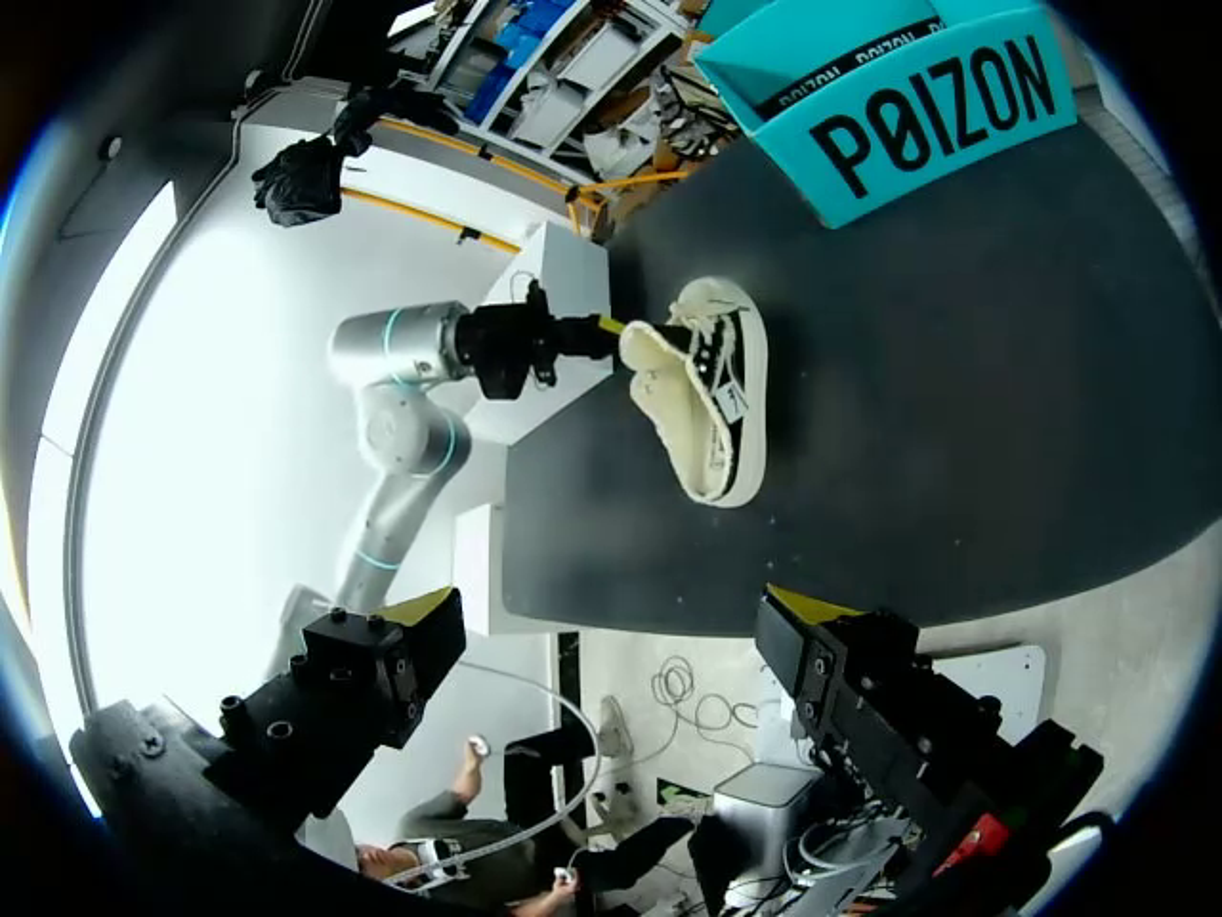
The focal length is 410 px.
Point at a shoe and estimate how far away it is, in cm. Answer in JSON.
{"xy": [697, 363], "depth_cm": 35.5}
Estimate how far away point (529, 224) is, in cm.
206.4
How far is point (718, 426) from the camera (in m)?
0.356
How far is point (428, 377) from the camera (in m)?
0.422
